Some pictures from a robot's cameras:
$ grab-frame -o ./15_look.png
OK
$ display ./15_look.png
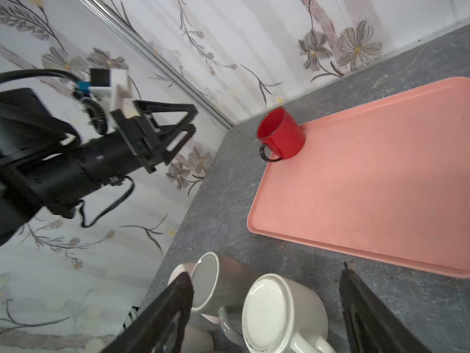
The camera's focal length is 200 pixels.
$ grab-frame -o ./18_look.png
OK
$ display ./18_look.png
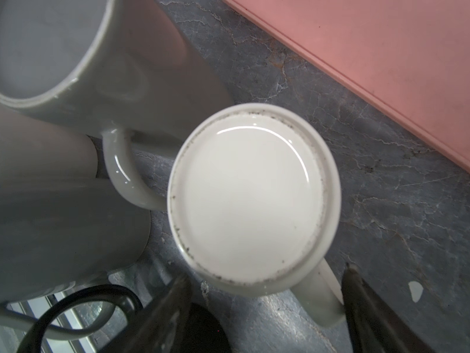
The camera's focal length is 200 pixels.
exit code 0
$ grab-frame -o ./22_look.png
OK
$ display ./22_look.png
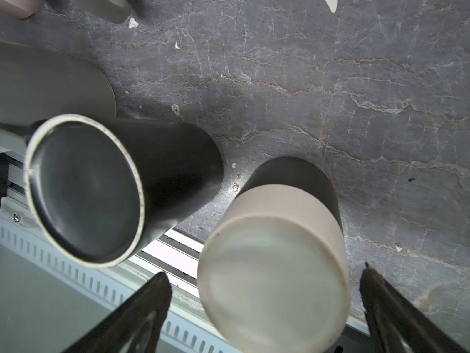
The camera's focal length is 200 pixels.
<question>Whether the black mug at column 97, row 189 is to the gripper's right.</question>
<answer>no</answer>
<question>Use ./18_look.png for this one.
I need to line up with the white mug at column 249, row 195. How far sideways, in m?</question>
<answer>0.005 left</answer>
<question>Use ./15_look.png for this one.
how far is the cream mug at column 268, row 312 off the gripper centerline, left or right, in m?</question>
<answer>0.006 right</answer>
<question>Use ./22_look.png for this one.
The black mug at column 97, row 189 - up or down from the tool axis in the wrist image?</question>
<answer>up</answer>
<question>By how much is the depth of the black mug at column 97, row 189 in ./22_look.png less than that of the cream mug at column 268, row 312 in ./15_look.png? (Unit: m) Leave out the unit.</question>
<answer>0.131</answer>
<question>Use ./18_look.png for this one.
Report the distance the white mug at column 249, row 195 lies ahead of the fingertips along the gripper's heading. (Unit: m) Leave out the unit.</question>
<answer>0.013</answer>
